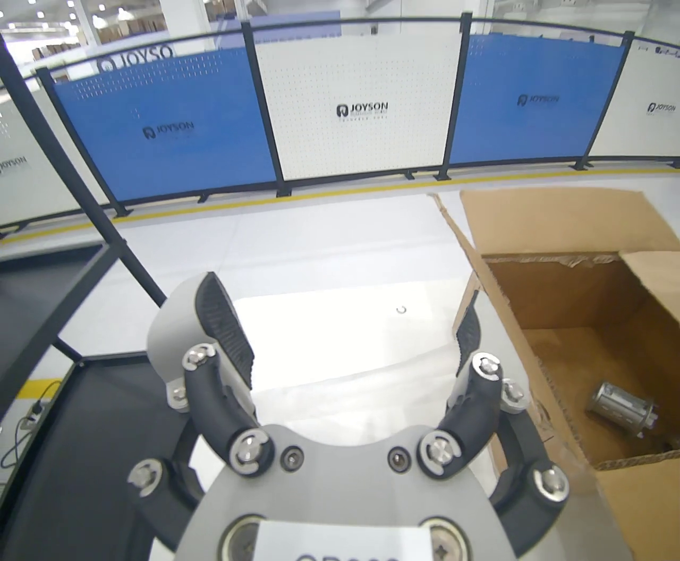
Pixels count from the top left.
Check whether the distance from the camera to the spot at pixel (193, 54) exceeds 1 m. Reply YES or NO.
YES
How far is the spot at pixel (360, 212) to the spot at pixel (141, 117) in metres? Just the number.
1.78
What is the depth value of the spot at pixel (574, 130) in metres? Just the number.
2.14
How much farther away does the spot at pixel (360, 212) sit than the spot at pixel (601, 373) in metres? Just the number.
1.62
